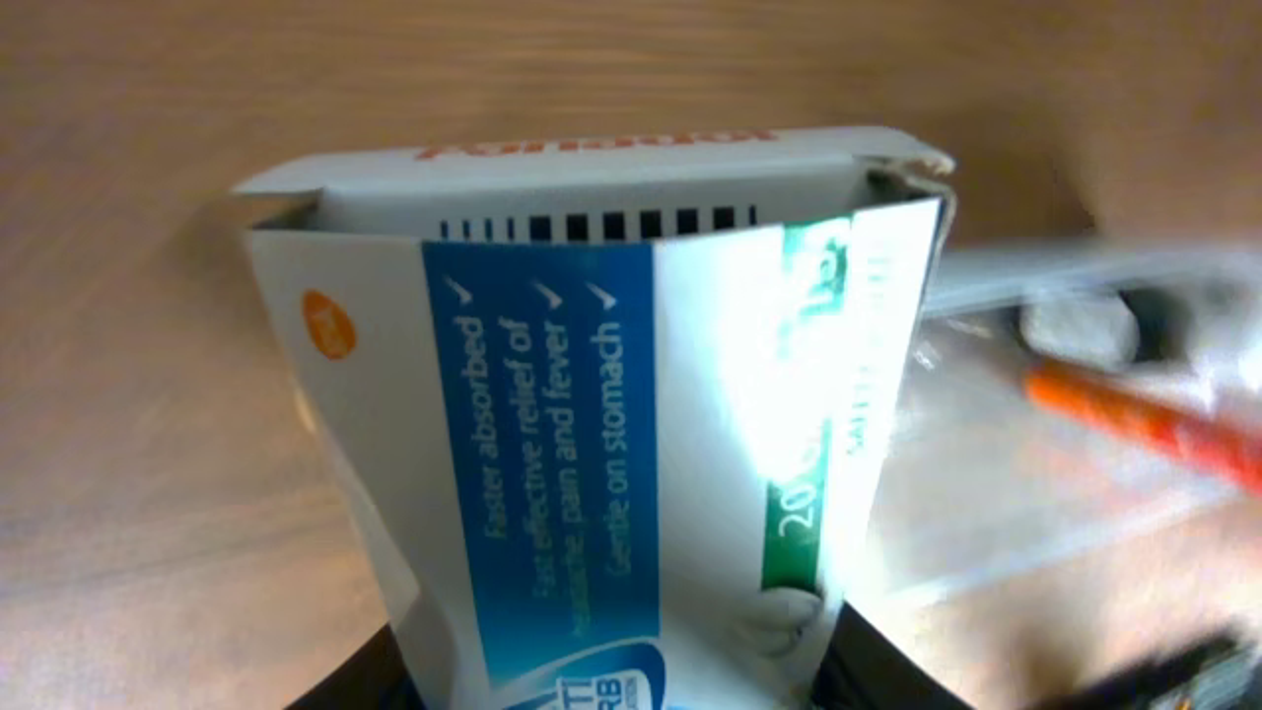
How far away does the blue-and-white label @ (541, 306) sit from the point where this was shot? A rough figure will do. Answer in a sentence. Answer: In this image, the depth of the blue-and-white label @ (541, 306) is roughly 5 cm.
